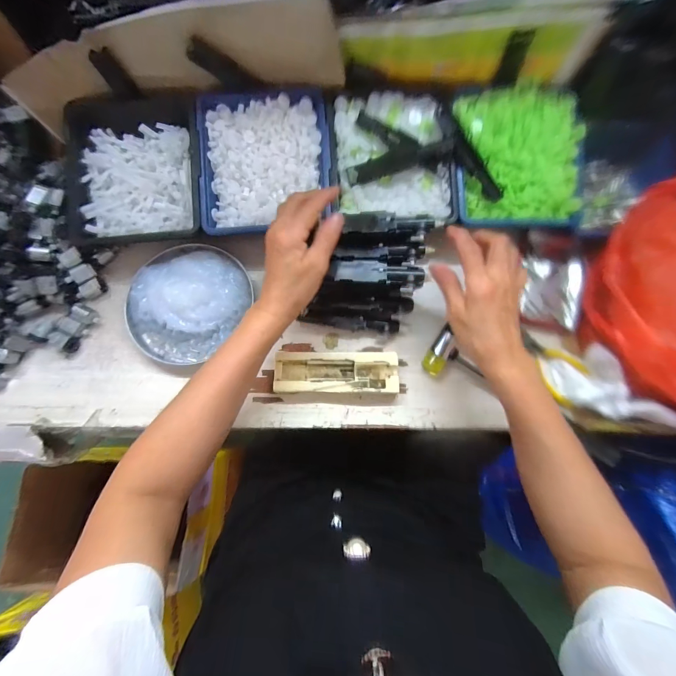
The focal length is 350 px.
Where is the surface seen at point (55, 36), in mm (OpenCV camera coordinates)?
(-290, -310, 355)

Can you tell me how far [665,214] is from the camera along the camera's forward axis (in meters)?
0.36

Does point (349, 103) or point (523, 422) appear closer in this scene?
point (523, 422)

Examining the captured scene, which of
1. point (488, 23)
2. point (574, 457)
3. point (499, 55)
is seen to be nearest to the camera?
point (574, 457)

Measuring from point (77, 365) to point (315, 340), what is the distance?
11.03 inches

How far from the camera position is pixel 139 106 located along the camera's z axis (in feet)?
1.32

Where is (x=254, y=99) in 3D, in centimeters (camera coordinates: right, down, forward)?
(-9.7, -27.5, 39.8)

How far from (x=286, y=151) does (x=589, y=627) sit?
495mm

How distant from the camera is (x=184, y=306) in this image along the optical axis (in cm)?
39.0

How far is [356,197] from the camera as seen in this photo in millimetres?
403

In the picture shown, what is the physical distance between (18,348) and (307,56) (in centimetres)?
47.0

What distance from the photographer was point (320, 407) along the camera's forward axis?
39.7 centimetres

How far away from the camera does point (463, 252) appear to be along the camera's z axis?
12.28 inches

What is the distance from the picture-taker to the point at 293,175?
0.40 m

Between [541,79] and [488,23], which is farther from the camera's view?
[541,79]

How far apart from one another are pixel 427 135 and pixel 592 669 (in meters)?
0.47

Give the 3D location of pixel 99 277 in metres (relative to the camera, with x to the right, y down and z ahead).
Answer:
(-0.290, -0.074, 0.420)

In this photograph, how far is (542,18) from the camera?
13.11 inches

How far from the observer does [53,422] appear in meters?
0.39

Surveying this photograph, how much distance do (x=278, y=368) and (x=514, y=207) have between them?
33.1 centimetres

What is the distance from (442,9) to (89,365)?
20.77 inches

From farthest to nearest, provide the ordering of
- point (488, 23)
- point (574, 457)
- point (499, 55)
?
point (499, 55) > point (488, 23) > point (574, 457)
